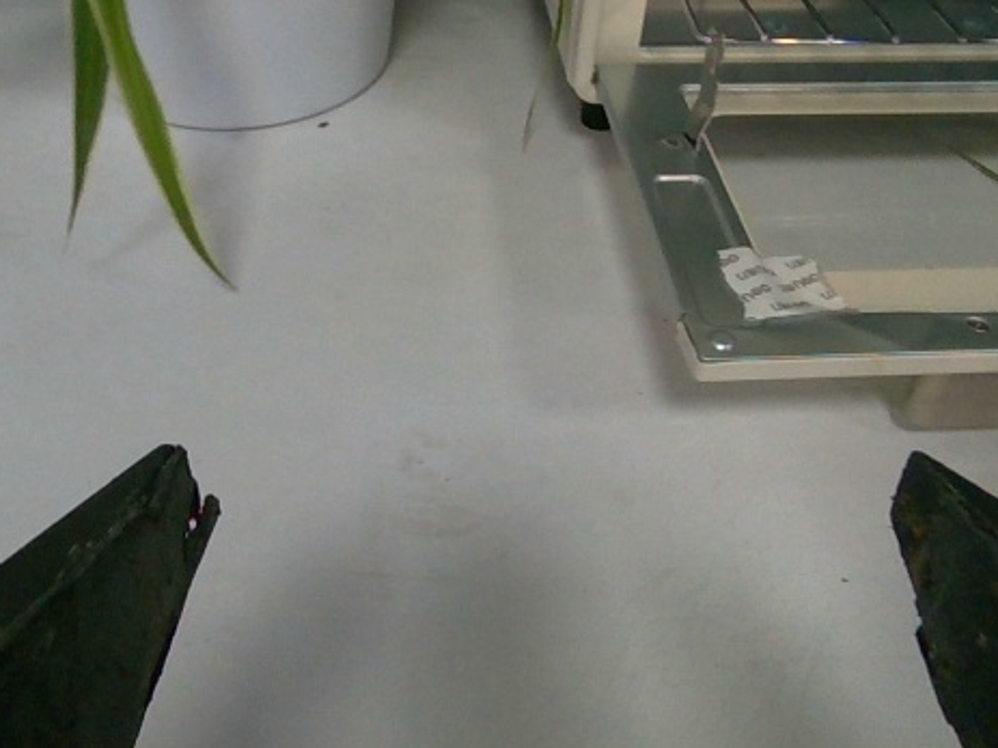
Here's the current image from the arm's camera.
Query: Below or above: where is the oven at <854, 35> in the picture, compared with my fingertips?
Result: above
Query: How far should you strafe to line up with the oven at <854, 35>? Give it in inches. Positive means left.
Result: -5.7
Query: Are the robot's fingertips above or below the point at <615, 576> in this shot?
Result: above
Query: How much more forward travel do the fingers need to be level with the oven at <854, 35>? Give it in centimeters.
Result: 25.8
